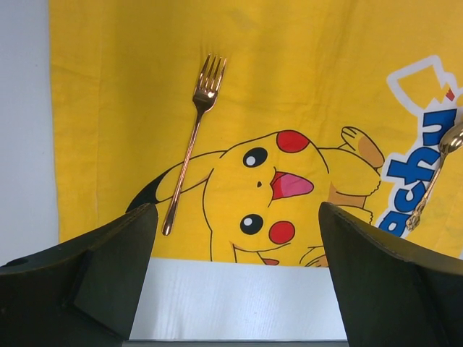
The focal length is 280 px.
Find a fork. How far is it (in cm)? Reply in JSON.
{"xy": [207, 86], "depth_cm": 29.0}
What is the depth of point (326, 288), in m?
0.410
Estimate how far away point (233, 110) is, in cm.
30.3
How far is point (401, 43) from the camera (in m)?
0.302
